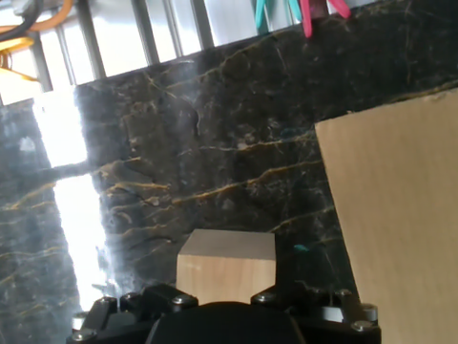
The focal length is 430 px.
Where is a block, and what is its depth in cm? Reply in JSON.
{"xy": [225, 268], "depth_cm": 25.3}
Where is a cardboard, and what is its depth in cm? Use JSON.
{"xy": [429, 157], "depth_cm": 28.7}
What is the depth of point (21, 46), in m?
0.31
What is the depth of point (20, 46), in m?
0.31
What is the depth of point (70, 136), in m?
0.31
